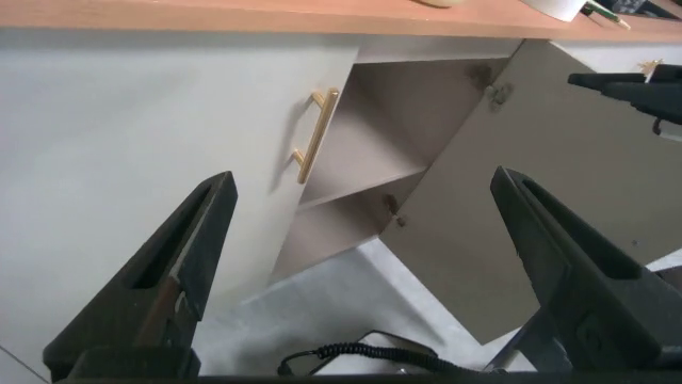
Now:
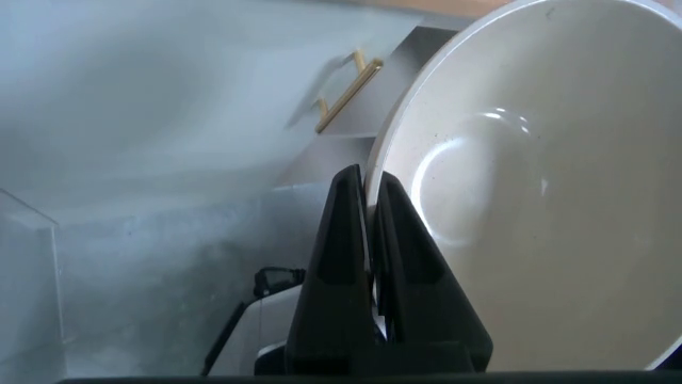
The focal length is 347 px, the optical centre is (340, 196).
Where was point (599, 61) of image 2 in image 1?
out of view
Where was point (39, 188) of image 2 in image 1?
[36, 325]
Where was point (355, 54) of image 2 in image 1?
[313, 96]
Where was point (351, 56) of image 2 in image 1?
[310, 98]
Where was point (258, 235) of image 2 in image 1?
[270, 338]
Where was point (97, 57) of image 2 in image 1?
[98, 131]
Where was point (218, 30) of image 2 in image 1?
[197, 85]
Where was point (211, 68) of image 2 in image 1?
[195, 131]
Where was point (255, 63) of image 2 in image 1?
[231, 118]
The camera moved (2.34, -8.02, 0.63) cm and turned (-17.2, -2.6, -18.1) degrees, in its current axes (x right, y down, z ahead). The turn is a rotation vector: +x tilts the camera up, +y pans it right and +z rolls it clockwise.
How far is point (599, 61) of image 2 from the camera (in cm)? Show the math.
Same point in image 1: out of view, so can't triangulate
Depth by eye ≈ 13.0 cm
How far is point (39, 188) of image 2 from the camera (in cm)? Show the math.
Same point in image 1: (36, 325)
Lens distortion: small
Without the rotation = (36, 325) rotated by (17.2, 2.6, 18.1) degrees = (62, 124)
Parallax in y = 124 - 188 = -64 px
Pixels from centre = 124 - 196 = -72 px
Depth = (focal length × move down - pixels from centre × move ahead) / parallax = (347 × (-8.02) - (-72) × 0.63) / (-64) = (-2782.94 - (-45.36)) / (-64) = -2737.58 / (-64) = 42.8 cm
